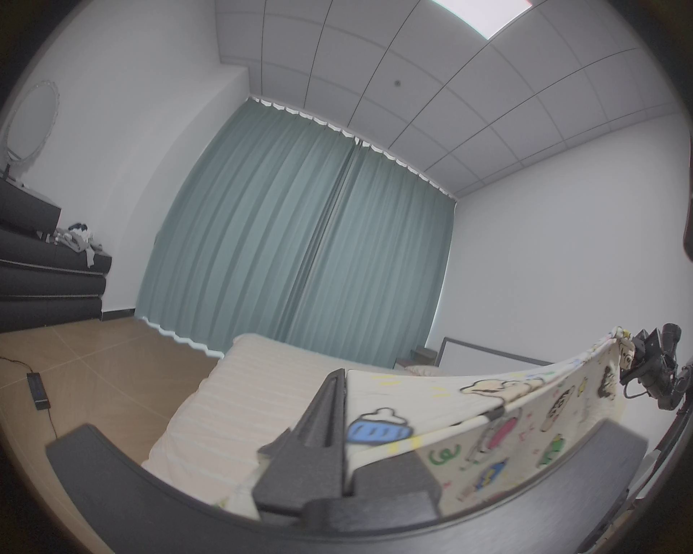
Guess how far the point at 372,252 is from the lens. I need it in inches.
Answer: 80.3 in
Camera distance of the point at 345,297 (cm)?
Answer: 191.9 cm
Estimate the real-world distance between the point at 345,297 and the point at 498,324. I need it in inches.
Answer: 60.5 in
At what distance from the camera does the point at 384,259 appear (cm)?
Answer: 208.9 cm
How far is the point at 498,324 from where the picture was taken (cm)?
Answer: 141.5 cm
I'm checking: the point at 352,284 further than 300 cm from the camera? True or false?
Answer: false
